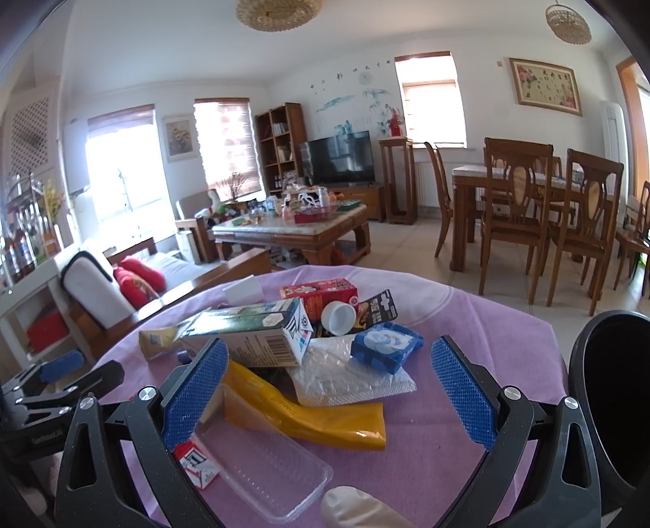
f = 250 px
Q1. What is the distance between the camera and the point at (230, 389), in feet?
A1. 0.5

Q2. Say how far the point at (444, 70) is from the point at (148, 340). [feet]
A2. 12.4

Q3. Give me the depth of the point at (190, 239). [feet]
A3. 9.1

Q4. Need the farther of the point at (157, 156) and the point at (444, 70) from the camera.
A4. point at (157, 156)

